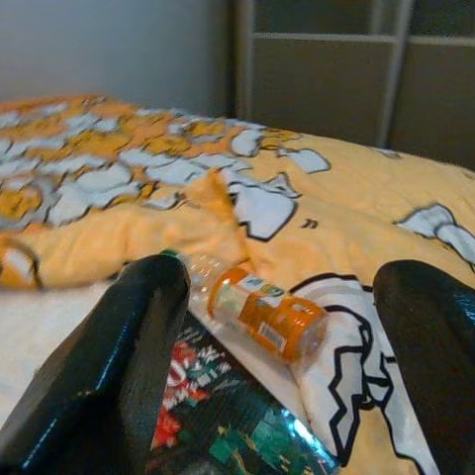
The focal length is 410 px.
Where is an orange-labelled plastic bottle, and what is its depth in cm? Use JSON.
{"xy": [288, 324], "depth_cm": 31.9}
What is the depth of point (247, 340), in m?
0.354
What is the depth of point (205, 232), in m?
0.464
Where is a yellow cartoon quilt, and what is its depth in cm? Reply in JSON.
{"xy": [56, 190], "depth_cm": 64.7}
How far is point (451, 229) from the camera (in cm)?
58.8
